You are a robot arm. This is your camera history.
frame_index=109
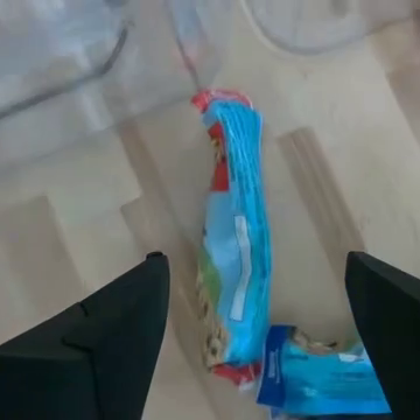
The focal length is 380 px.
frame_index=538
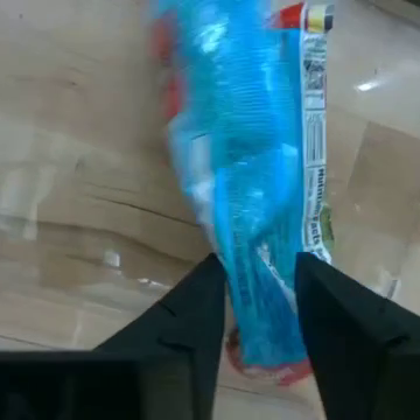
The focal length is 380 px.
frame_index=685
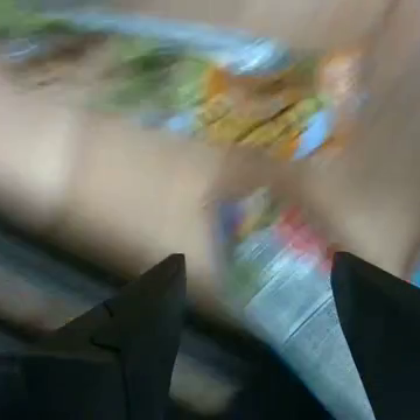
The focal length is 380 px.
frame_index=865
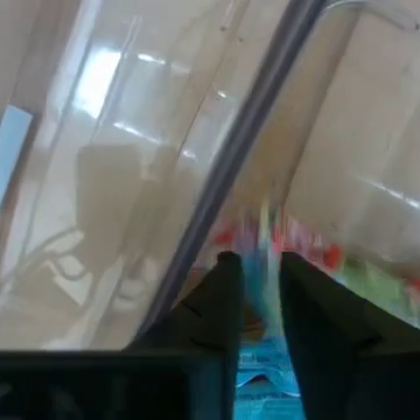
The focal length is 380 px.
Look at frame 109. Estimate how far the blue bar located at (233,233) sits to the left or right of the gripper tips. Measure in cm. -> 1.0 cm left.
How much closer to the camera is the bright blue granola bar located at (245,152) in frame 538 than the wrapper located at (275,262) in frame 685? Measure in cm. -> 3.1 cm.
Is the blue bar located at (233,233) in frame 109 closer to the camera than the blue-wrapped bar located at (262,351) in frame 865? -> Nope.
